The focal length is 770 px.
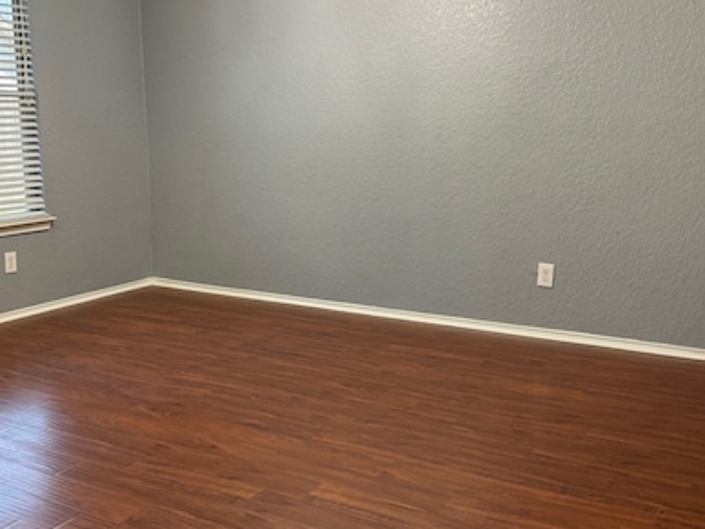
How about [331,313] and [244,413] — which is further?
[331,313]

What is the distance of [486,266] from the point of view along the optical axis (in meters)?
4.23

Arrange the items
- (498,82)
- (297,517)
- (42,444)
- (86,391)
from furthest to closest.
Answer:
1. (498,82)
2. (86,391)
3. (42,444)
4. (297,517)

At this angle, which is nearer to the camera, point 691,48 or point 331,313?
point 691,48

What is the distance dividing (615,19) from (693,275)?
127cm

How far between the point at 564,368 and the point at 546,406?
0.53 m

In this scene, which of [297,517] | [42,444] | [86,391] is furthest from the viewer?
[86,391]

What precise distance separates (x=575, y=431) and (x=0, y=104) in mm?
3477

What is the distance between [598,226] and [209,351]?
2.04 m

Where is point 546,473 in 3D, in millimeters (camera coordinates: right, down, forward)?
(629, 683, 2560)

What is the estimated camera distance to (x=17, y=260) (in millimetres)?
4446

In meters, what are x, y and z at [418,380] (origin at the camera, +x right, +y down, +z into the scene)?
(0.29, 0.52, 3.46)

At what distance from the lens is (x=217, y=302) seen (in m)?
4.93

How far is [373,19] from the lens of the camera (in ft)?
14.1

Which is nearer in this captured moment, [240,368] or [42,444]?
[42,444]

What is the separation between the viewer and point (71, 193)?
15.6 feet

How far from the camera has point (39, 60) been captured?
4452 mm

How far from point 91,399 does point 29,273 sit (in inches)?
65.1

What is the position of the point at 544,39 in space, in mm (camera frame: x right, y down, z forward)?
(950, -1121, 3917)

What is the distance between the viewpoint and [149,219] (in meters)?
5.33

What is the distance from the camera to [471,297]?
4.31m

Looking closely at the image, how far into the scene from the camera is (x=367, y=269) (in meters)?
4.58

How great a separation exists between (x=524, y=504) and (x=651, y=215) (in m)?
1.96
